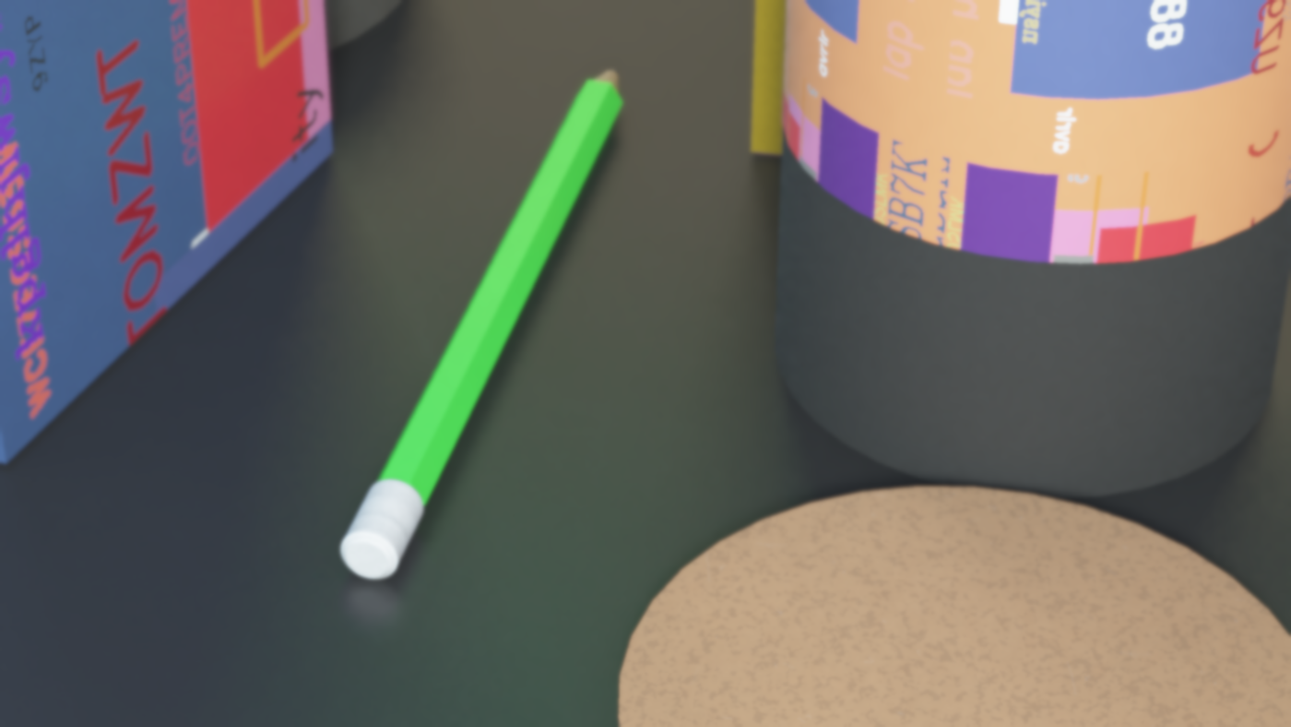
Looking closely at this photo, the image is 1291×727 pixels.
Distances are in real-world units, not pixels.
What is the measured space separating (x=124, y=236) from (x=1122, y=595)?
0.514 ft

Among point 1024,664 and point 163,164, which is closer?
point 1024,664

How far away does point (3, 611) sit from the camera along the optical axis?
1.311 feet

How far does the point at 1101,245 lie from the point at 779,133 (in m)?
0.108

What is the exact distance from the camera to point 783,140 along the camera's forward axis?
1.410ft

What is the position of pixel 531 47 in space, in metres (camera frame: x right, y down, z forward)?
(-0.020, -0.057, 0.530)

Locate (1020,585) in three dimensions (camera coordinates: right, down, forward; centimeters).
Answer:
(5.1, 3.0, 39.9)

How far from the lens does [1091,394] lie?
412 millimetres

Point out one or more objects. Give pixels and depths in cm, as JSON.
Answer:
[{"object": "pencil", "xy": [479, 338], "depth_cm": 44.1}]

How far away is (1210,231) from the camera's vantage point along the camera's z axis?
40.2 cm

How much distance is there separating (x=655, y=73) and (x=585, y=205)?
46mm

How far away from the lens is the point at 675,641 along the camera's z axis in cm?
38.9

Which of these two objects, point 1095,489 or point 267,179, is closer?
point 1095,489

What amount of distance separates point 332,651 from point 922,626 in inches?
3.09

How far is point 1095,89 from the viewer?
38.3 centimetres

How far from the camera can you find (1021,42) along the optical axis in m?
0.381

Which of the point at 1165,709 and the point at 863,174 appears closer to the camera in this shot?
the point at 1165,709

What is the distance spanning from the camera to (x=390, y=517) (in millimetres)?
405
